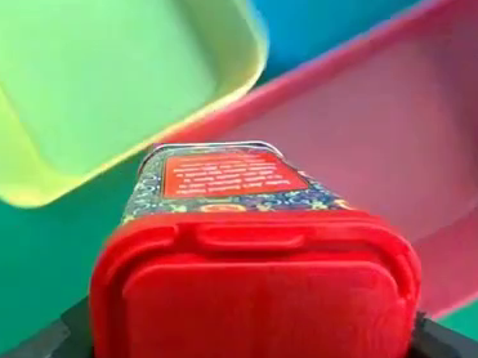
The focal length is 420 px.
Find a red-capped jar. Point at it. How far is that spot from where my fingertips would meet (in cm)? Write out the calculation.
Where the fingertips would meet: at (231, 283), depth: about 10.9 cm
Red-capped jar: at (254, 291), depth: about 5.7 cm
Forward = object depth - fingertip depth = 5.7 - 10.9 = -5.2 cm
Right of the fingertips: about -0.2 cm
Down from the fingertips: about -0.8 cm
Distance = sqrt(forward^2 + right^2 + down^2) = sqrt((-5.2)^2 + (-0.2)^2 + (-0.8)^2) = 5.3 cm
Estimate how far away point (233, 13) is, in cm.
18.2
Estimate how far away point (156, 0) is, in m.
0.24
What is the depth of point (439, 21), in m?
0.23
